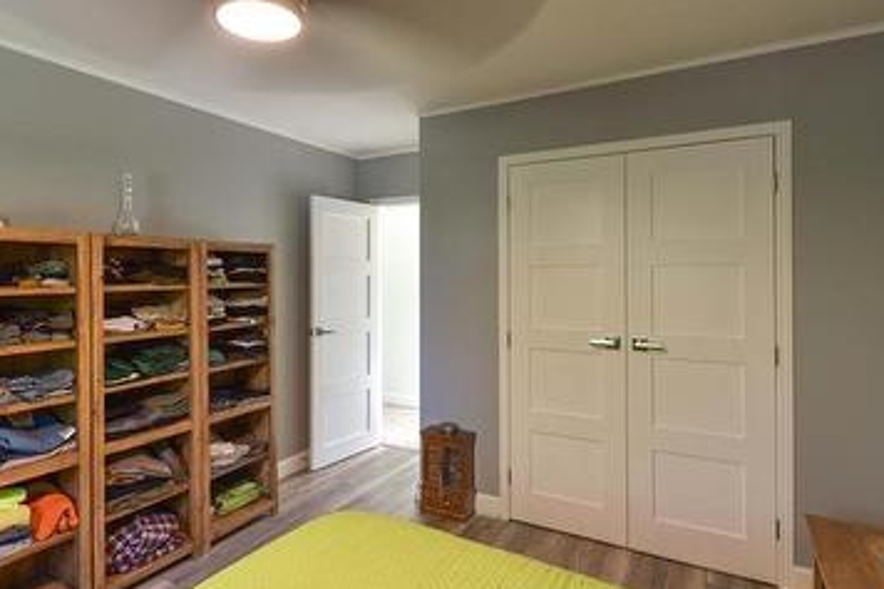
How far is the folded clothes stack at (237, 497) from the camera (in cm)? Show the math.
Edges: (212, 508), (261, 484)
Actual size ≈ 29.1 cm
Apparent size = √((261 − 212)² + (508 − 484)²) = 55 px
Focal length ≈ 530 px
Depth = focal length × actual size / apparent size = 530 × 29.1 / 55 = 280.4 cm
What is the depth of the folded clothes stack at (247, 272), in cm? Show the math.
Edges: (224, 269), (269, 271)
Actual size ≈ 24.7 cm
Apparent size = √((269 − 224)² + (271 − 269)²) = 45 px
Depth = focal length × actual size / apparent size = 530 × 24.7 / 45 = 290.9 cm
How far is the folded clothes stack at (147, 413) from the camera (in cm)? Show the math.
Edges: (104, 422), (189, 399)
Actual size ≈ 39.4 cm
Apparent size = √((189 − 104)² + (422 − 399)²) = 88 px
Depth = focal length × actual size / apparent size = 530 × 39.4 / 88 = 237.3 cm
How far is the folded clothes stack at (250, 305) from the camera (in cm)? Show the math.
Edges: (225, 308), (270, 306)
Actual size ≈ 24.9 cm
Apparent size = √((270 − 225)² + (308 − 306)²) = 45 px
Depth = focal length × actual size / apparent size = 530 × 24.9 / 45 = 293.3 cm
